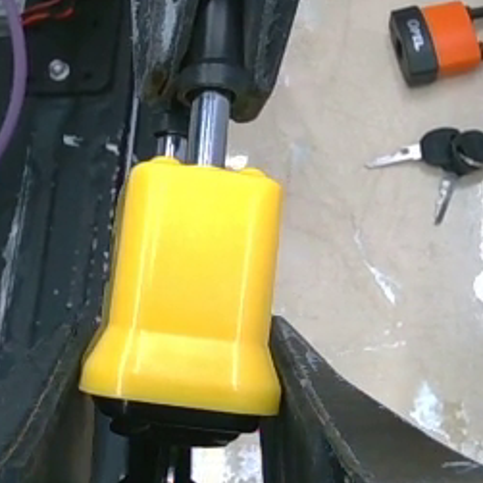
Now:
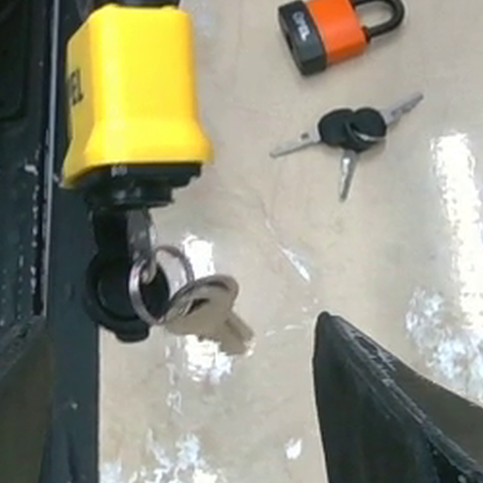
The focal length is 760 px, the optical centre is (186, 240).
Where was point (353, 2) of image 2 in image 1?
[471, 15]
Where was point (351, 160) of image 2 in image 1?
[451, 183]
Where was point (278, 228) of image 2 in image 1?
[366, 243]
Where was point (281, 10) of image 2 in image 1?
[395, 15]
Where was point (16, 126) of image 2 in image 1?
[101, 100]
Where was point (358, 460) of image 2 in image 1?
on the gripper
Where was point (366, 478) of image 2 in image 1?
on the gripper
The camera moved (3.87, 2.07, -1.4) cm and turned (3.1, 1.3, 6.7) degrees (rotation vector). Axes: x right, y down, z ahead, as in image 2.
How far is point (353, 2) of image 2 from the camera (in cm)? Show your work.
Match in image 1: (471, 15)
Lens distortion: small
Without the rotation = (471, 15) rotated by (-3.1, -1.3, -6.7) degrees = (422, 31)
Parallax in x = 422 - 353 = 69 px
Pixels from centre = 422 - 186 = 236 px
Depth = (focal length * move right - pixels from centre * move ahead) / parallax = (760 * 3.87 - 236 * (-1.4)) / 69 = (2941.2 - (-330.4)) / 69 = 3271.6 / 69 = 47.4 cm
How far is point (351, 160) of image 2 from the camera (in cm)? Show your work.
Match in image 1: (451, 183)
Lens distortion: small
Without the rotation = (451, 183) rotated by (-3.1, -1.3, -6.7) degrees = (425, 195)
Parallax in x = 425 - 351 = 74 px
Pixels from centre = 425 - 186 = 239 px
Depth = (focal length * move right - pixels from centre * move ahead) / parallax = (760 * 3.87 - 239 * (-1.4)) / 74 = (2941.2 - (-334.6)) / 74 = 3275.8 / 74 = 44.3 cm
